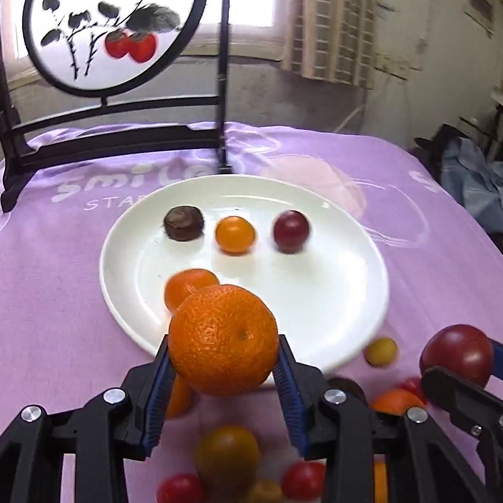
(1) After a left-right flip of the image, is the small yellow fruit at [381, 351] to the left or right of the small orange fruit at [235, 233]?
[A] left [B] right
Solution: [A]
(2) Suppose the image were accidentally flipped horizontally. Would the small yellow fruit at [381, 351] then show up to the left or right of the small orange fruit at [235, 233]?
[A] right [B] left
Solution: [B]
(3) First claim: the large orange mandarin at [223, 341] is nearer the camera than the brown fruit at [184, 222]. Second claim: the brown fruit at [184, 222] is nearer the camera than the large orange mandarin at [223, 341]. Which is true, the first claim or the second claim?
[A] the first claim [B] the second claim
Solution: [A]
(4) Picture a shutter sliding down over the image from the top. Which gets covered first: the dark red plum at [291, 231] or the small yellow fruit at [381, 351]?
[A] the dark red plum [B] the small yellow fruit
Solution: [A]
